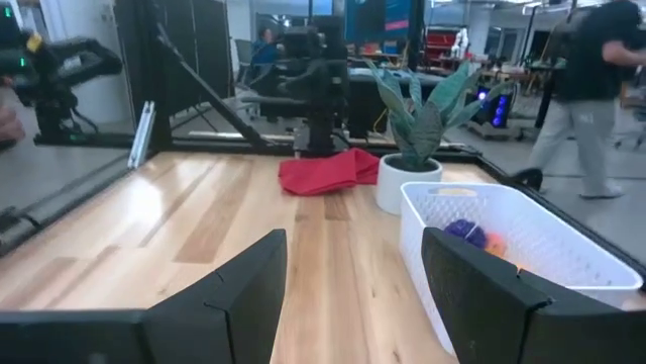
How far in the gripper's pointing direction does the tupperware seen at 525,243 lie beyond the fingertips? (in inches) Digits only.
9.1
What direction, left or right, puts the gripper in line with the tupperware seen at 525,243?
right
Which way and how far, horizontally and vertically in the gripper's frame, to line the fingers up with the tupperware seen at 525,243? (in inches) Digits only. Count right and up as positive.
8.7, -5.5
